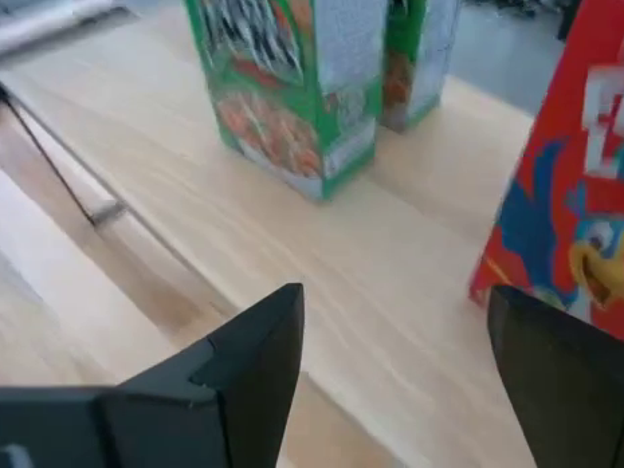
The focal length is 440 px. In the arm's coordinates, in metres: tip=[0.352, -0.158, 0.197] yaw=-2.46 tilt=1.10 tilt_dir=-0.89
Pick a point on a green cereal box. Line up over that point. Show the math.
Green cereal box: pixel (290, 38)
Where the gripper would land: (385, 394)
Offset right in the image: about -0.033 m
Offset up in the image: about 0.089 m
Image right, in the arm's axes = (cos(yaw), sin(yaw)) = (cos(-2.46), sin(-2.46)) = (-0.777, -0.630)
Image up, in the arm's axes = (-sin(yaw), cos(yaw)) = (0.630, -0.777)
Move = offset right * image right + offset up * image up = -0.033 * (-0.777, -0.630) + 0.089 * (0.630, -0.777) = (0.082, -0.048) m
Target = tip + move = (0.352, -0.158) + (0.082, -0.048) = (0.434, -0.206) m
Distance to move = sqrt(0.082^2 + (-0.048)^2) = 0.095 m
Lined up to begin with (within 0.02 m)? 0.095 >= 0.02, so no
